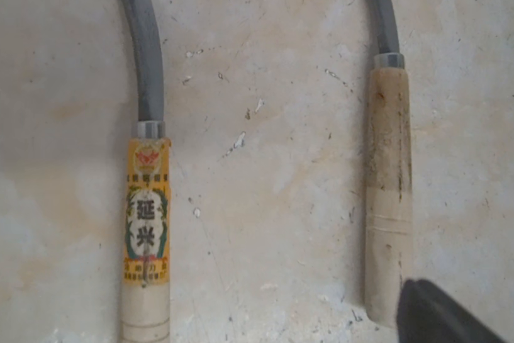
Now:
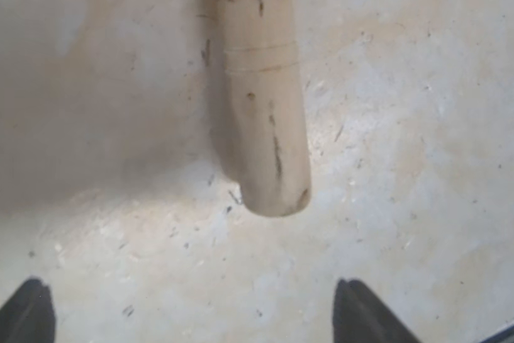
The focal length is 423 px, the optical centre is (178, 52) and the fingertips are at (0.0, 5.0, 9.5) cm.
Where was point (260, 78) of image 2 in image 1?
[395, 237]
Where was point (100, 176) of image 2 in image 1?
[280, 276]
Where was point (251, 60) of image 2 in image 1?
[390, 225]
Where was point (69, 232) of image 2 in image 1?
[255, 310]
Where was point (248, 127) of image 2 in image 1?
[384, 265]
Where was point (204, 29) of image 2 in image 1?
[352, 200]
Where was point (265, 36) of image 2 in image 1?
[400, 214]
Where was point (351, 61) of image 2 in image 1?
[431, 242]
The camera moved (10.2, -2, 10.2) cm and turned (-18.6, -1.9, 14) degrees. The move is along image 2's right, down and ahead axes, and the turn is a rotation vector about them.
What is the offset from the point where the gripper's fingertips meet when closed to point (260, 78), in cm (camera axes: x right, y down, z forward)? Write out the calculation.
In image 1: (395, 237)
Lens distortion: small
With the camera's turn undone = (395, 237) rotated by (18.6, 1.9, -14) degrees = (419, 37)
Parallax in x = 419 - 260 = 159 px
Pixels from centre = 419 - 178 = 241 px
Depth = (focal length * move right - pixels from centre * move ahead) / parallax = (423 * 10.2 - 241 * 10.2) / 159 = (4314.6 - 2458.2) / 159 = 1856.4 / 159 = 11.7 cm
Right of the camera = (x - centre x) * depth / focal length = (260 - 178) * 11.7 / 423 = 2.3 cm
Down from the camera = (y - centre y) * depth / focal length = (78 - 52) * 11.7 / 423 = 0.7 cm
Offset = (right, down, depth) - fingertips = (2.3, 0.7, 11.7) - (0.0, 5.0, 9.5) = (2.3, -4.3, 2.2) cm
Between the fingers? no
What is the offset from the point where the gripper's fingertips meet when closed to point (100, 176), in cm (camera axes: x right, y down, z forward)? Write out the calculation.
In image 1: (280, 276)
Lens distortion: small
With the camera's turn undone = (280, 276) rotated by (18.6, 1.9, -14) degrees = (315, 95)
Parallax in x = 315 - 100 = 215 px
Pixels from centre = 315 - 178 = 137 px
Depth = (focal length * move right - pixels from centre * move ahead) / parallax = (423 * 10.2 - 137 * 10.2) / 215 = (4314.6 - 1397.4) / 215 = 2917.2 / 215 = 13.6 cm
Right of the camera: about -2.5 cm
Down from the camera: about 3.7 cm
Offset = (right, down, depth) - fingertips = (-2.5, 3.7, 13.6) - (0.0, 5.0, 9.5) = (-2.5, -1.3, 4.1) cm
Between the fingers? no
